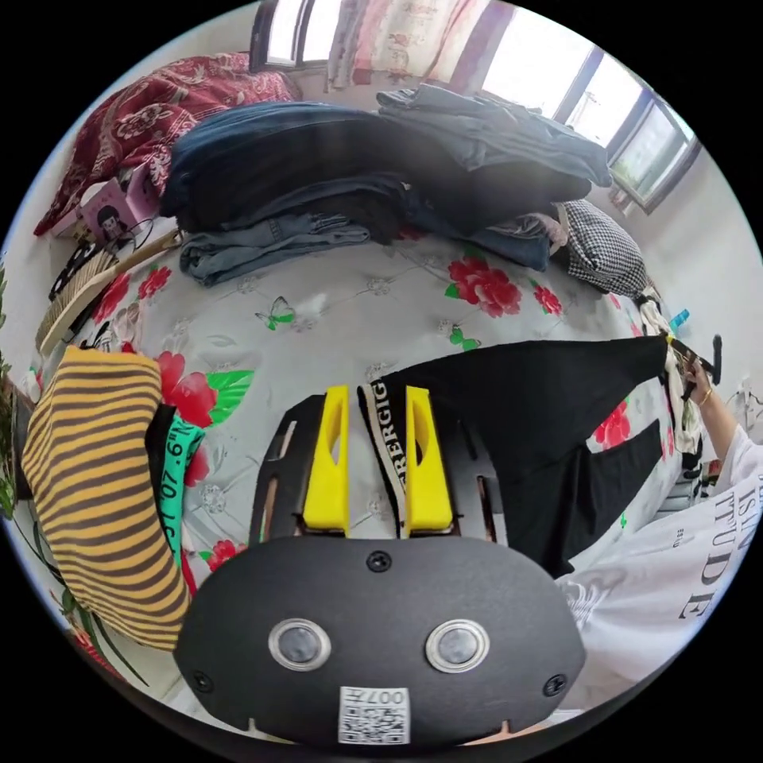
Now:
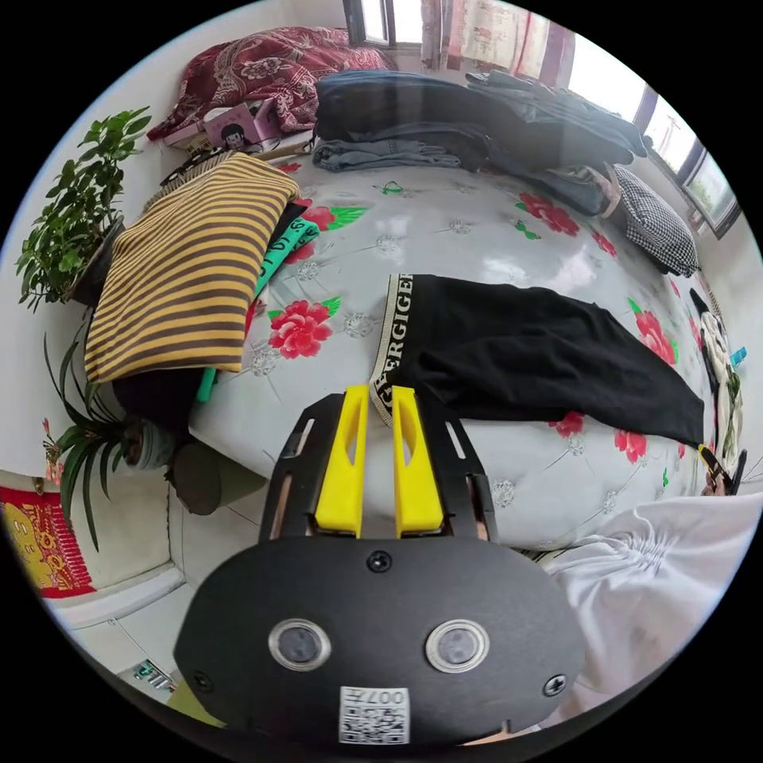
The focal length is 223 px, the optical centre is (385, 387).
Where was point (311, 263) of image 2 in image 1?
[214, 486]
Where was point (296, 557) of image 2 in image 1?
on the gripper
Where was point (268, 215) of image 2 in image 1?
[142, 508]
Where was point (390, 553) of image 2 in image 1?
on the gripper
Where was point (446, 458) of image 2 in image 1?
on the gripper
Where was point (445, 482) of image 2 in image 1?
on the gripper
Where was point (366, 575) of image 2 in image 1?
on the gripper
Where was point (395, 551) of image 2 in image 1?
on the gripper
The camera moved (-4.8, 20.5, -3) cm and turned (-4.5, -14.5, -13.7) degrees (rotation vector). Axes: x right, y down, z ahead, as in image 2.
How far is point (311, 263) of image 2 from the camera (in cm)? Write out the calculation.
In image 1: (214, 486)
Lens distortion: too large to triangulate
Depth by eye ≈ 25.2 cm
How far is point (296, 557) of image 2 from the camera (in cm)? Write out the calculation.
In image 1: it moves with the camera, so can't triangulate
Depth by eye ≈ 4.5 cm
